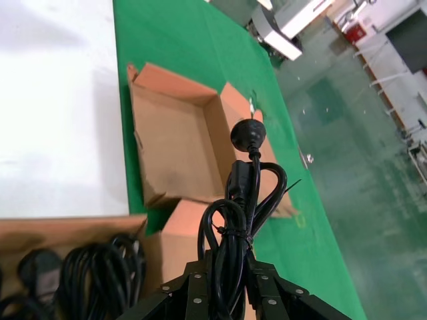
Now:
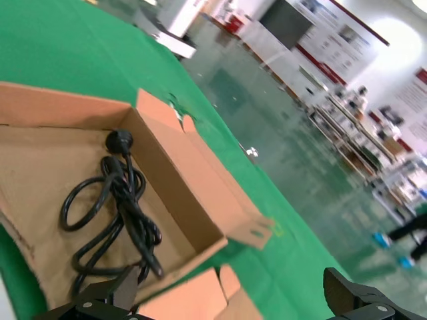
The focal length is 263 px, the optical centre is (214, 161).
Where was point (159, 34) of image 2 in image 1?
[270, 33]
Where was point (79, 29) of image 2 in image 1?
[200, 29]
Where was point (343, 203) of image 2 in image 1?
[418, 256]
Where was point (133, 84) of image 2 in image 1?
[226, 77]
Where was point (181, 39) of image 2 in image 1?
[290, 40]
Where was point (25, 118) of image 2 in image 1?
[154, 86]
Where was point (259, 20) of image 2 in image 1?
[387, 33]
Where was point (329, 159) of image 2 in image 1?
[418, 204]
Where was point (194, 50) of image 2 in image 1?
[300, 54]
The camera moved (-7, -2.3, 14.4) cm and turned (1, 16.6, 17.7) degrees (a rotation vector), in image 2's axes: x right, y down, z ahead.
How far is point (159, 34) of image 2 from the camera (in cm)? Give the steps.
Match in image 1: (270, 33)
Lens distortion: small
With the camera's turn undone = (270, 33) rotated by (-1, -16.6, -17.7) degrees = (153, 39)
Disparity in x = 153 - 159 = -6 px, too small to triangulate
Depth by eye ≈ 254.5 cm
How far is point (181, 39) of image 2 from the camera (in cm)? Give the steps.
Match in image 1: (290, 40)
Lens distortion: small
With the camera's turn undone = (290, 40) rotated by (-1, -16.6, -17.7) degrees = (175, 42)
Disparity in x = 175 - 181 = -6 px, too small to triangulate
Depth by eye ≈ 281.1 cm
